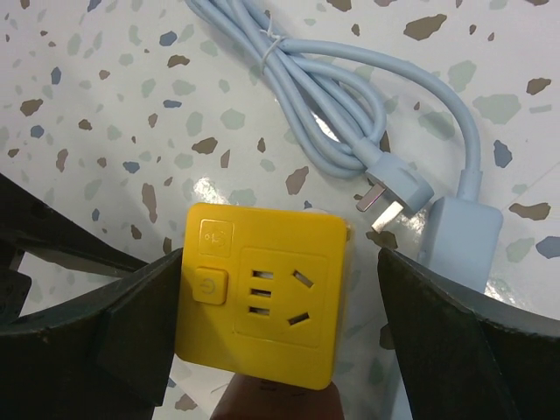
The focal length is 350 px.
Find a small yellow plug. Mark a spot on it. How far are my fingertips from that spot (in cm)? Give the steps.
Where the fingertips would meet: at (283, 256), depth ≈ 14.9 cm
Small yellow plug: at (261, 297), depth ≈ 11.3 cm
Ahead = object depth - fingertip depth = 11.3 - 14.9 = -3.6 cm
Right of the fingertips ≈ -0.7 cm
Down from the fingertips ≈ 0.9 cm
Straight-line distance = sqrt(ahead^2 + right^2 + down^2) = sqrt((-3.6)^2 + (-0.7)^2 + 0.9^2) = 3.8 cm
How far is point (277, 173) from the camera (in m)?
0.23
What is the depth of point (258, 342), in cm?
11.2
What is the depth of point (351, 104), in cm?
20.7
